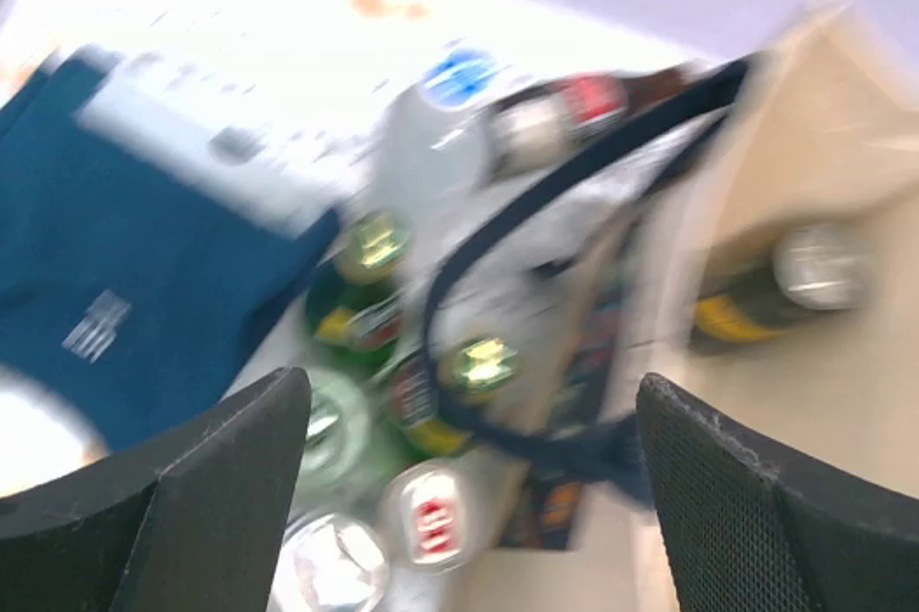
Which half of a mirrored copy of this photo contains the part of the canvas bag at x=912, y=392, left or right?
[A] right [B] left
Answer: B
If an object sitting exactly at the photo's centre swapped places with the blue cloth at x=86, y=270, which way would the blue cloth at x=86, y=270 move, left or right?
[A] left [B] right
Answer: B
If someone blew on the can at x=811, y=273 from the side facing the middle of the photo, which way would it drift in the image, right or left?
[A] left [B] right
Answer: B
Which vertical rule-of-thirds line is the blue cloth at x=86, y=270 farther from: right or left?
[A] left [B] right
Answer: B
